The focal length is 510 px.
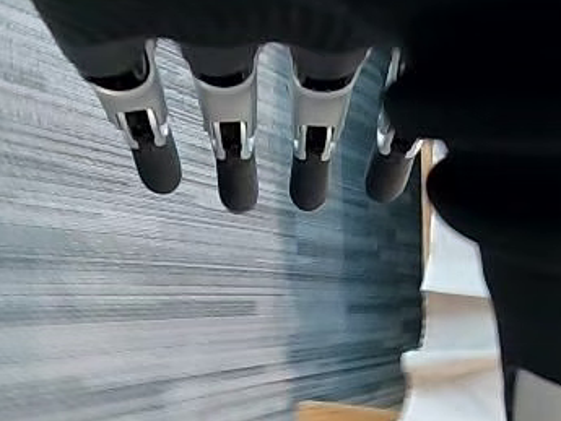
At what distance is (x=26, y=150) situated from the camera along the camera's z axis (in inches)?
23.69

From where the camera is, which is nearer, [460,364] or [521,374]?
[521,374]

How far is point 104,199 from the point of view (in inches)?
25.96

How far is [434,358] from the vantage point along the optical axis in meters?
0.72

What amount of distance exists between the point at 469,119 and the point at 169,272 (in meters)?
0.68

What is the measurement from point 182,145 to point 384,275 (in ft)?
1.92

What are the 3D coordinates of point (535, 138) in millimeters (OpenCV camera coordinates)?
(30, -8, 61)

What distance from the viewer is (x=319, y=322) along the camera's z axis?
3.118 ft

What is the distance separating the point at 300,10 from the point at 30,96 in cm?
60.9

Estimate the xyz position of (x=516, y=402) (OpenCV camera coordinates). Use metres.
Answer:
(0.045, 0.036, 0.090)

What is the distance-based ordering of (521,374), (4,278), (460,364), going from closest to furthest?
(521,374) < (4,278) < (460,364)

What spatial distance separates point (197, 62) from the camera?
0.429 feet

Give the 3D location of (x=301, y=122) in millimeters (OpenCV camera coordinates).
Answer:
(7, -25, 160)

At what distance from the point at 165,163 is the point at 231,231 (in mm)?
648

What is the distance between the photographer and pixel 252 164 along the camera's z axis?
176 millimetres

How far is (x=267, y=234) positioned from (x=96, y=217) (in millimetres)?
302

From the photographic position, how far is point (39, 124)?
61.6cm

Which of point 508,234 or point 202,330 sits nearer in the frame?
point 508,234

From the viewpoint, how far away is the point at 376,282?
111.5 centimetres

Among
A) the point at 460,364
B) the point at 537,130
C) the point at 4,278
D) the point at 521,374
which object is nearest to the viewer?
the point at 537,130

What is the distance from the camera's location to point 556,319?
7.2 cm

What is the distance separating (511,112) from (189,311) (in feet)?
2.31

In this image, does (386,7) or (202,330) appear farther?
(202,330)
